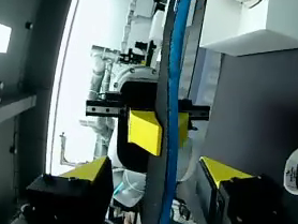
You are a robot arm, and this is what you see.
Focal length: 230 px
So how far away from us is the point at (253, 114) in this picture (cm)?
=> 59 cm.
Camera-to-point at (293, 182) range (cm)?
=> 24 cm.
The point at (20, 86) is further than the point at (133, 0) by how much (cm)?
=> 76 cm.
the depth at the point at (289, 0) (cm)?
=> 35 cm.
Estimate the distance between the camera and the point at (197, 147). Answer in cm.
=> 98 cm.
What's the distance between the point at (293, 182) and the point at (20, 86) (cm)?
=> 518 cm.
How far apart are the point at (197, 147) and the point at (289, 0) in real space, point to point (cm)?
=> 74 cm.
